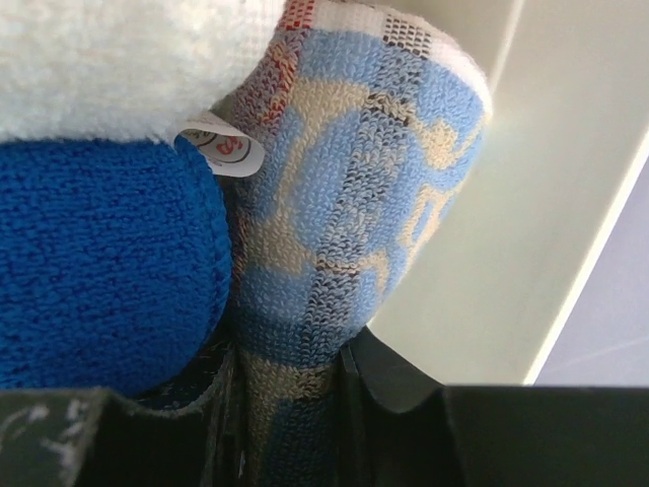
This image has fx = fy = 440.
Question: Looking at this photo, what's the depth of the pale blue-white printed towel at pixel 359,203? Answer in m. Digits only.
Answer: 0.082

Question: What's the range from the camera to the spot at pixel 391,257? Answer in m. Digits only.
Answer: 0.091

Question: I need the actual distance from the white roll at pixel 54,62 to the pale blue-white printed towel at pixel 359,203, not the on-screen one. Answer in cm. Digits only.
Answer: 5.2

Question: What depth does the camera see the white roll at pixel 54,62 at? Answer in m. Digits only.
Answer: 0.046

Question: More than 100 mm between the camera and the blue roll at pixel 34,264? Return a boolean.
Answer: false

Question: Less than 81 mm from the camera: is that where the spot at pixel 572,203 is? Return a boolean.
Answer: false

